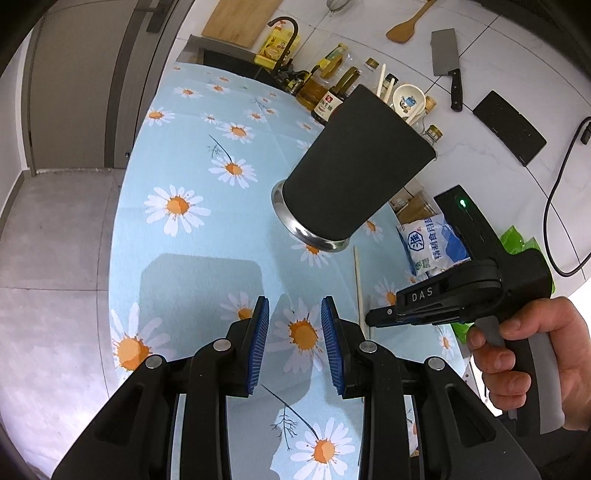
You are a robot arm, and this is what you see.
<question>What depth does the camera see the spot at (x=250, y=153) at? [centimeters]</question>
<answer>Around 29.7 cm.</answer>
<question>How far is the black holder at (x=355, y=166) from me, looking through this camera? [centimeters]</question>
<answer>Around 19.1 cm.</answer>
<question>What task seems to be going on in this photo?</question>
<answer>A person seems to be using a hand-held gripper to handle items on a kitchen counter.</answer>
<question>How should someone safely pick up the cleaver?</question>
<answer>By its handle, away from the blade</answer>
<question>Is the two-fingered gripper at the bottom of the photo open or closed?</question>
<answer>Open</answer>
